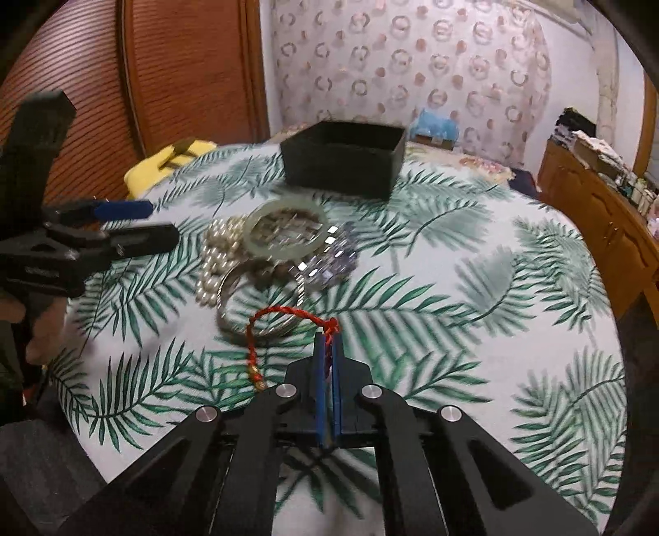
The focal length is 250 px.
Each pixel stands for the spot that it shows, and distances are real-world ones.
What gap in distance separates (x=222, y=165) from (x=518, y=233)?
440 millimetres

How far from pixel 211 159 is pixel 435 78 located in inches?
76.06

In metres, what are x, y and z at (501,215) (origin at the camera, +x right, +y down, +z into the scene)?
(0.205, -0.074, 0.243)

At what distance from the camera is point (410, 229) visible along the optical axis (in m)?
0.22

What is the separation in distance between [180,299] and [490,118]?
87.37 inches

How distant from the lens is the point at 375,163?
0.23 metres

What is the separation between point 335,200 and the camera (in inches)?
10.39

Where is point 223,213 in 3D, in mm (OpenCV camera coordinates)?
(-116, -72, 260)

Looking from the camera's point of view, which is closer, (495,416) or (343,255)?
(495,416)

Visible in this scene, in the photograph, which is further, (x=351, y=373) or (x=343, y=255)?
(x=343, y=255)

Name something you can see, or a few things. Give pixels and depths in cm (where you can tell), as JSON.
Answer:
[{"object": "pearl strand", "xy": [214, 264]}, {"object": "pale green bangle", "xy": [286, 227]}, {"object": "red cord bracelet", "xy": [288, 315]}, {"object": "open black box", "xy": [344, 158], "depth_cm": 23.9}]

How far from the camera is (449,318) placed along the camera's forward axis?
0.16 m

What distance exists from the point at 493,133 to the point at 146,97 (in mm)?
2206

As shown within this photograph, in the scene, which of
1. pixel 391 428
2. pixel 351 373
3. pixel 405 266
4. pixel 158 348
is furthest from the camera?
pixel 405 266

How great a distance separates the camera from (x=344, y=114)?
6.038 feet

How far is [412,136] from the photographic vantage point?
5.527ft

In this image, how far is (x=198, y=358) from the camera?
0.14 metres

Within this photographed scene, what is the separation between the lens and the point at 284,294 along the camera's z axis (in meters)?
0.18
